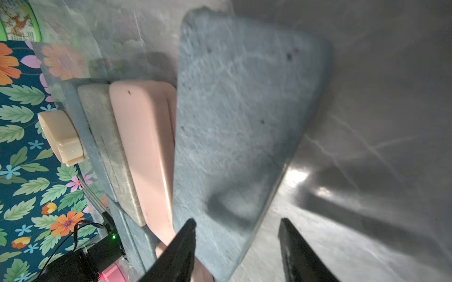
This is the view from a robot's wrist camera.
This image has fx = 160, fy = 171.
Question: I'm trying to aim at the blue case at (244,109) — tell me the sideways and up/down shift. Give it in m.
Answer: 0.005 meters to the right and 0.068 meters up should do it.

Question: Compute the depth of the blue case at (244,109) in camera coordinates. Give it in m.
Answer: Maybe 0.067 meters.

